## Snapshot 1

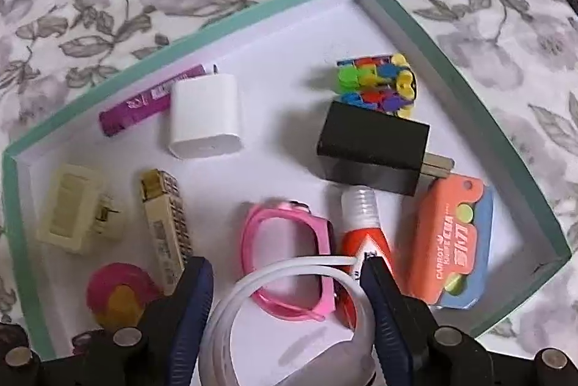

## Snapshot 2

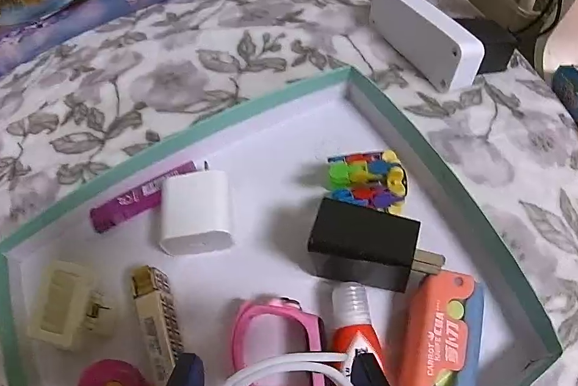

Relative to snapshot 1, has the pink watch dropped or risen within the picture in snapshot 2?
Dropped.
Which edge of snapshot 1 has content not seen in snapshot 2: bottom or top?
Bottom.
